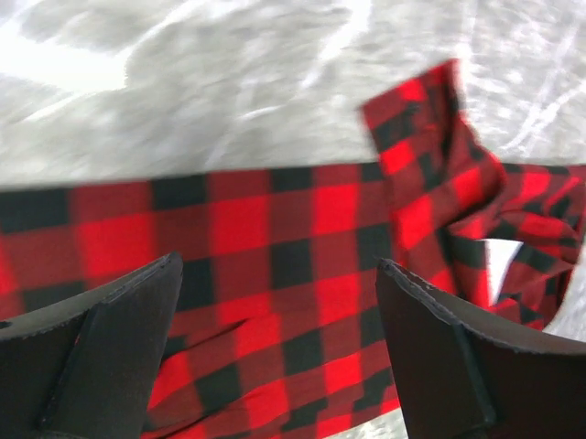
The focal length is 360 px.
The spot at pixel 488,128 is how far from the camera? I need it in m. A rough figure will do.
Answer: 0.35 m
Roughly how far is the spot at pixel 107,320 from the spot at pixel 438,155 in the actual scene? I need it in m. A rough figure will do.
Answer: 0.30 m
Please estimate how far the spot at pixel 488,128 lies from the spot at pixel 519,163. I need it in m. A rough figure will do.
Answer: 0.07 m
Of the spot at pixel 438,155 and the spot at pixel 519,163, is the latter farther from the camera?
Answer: yes
